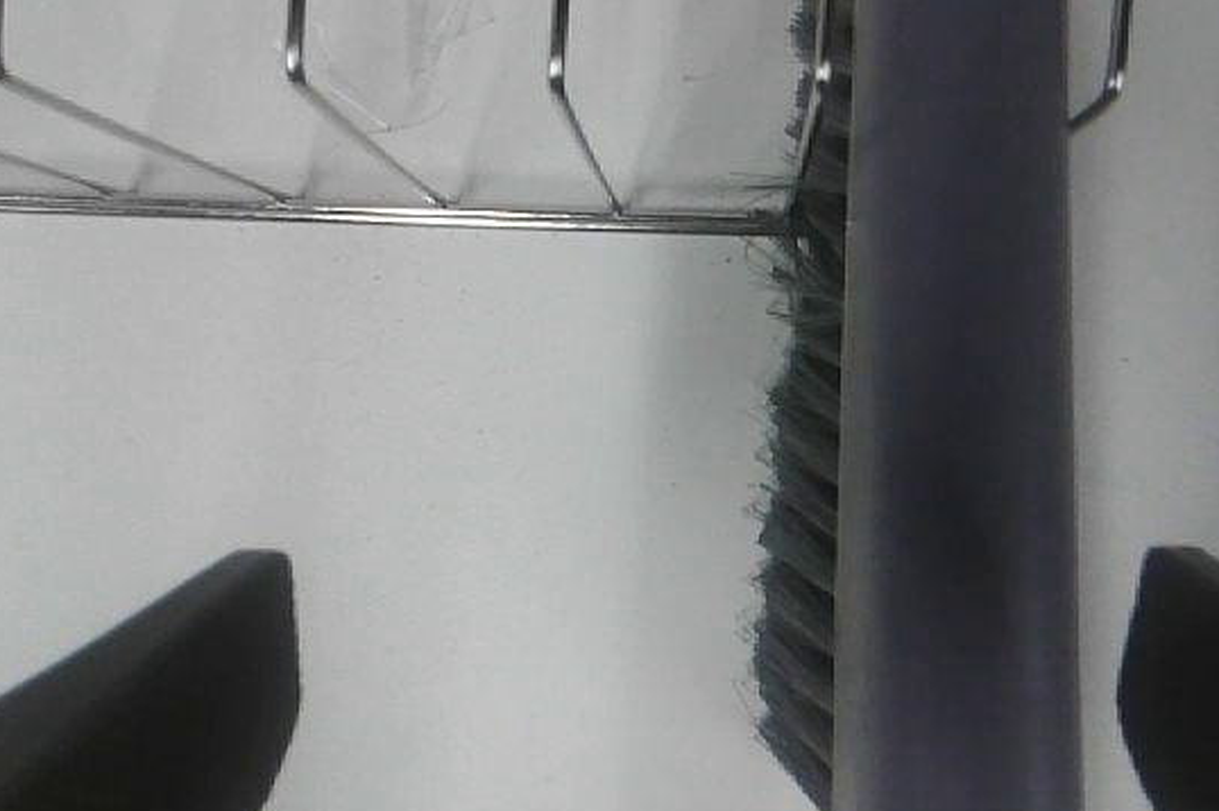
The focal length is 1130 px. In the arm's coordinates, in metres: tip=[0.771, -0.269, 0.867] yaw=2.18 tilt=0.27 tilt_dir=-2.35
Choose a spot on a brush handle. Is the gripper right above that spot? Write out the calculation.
Brush handle: pixel (955, 757)
Where the gripper would land: (726, 410)
Offset right in the picture ≈ 0.031 m
Offset up in the picture ≈ -0.025 m
Picture right, in the arm's axes = (cos(yaw), sin(yaw)) = (cos(2.18), sin(2.18)) = (-0.572, 0.820)
Picture up, in the arm's axes = (-sin(yaw), cos(yaw)) = (-0.820, -0.572)
Move = offset right · picture right + offset up · picture up = 0.031 · (-0.572, 0.820) + (-0.025) · (-0.820, -0.572) = (0.003, 0.040) m
Goal = tip + move = (0.771, -0.269) + (0.003, 0.040) = (0.774, -0.229) m
Distance to move = √(0.003² + 0.040²) = 0.040 m
Lined up (within 0.02 m)? 0.040 ≥ 0.02, so no
